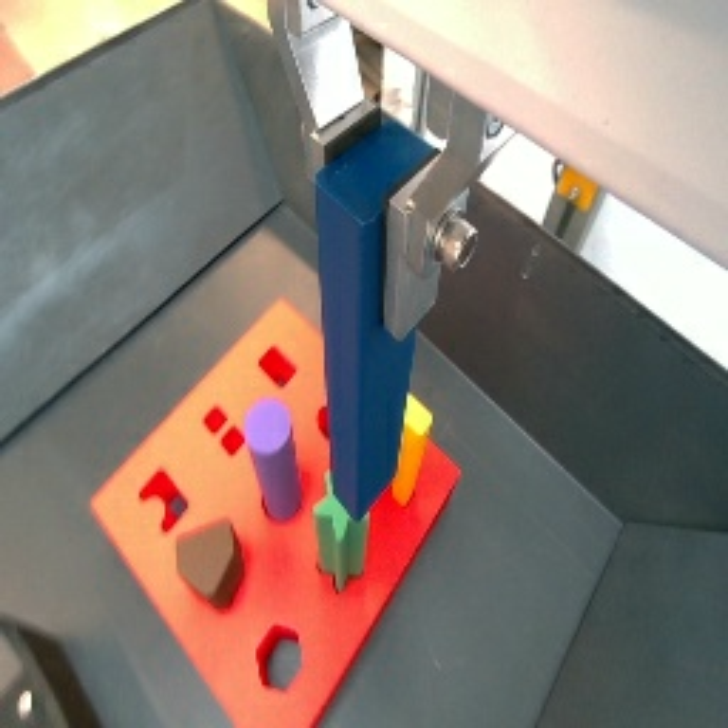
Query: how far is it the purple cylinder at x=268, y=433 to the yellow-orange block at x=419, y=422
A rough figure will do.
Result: approx. 102 mm
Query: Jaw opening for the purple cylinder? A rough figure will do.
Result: approx. 27 mm
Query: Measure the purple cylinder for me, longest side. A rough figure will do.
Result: approx. 92 mm
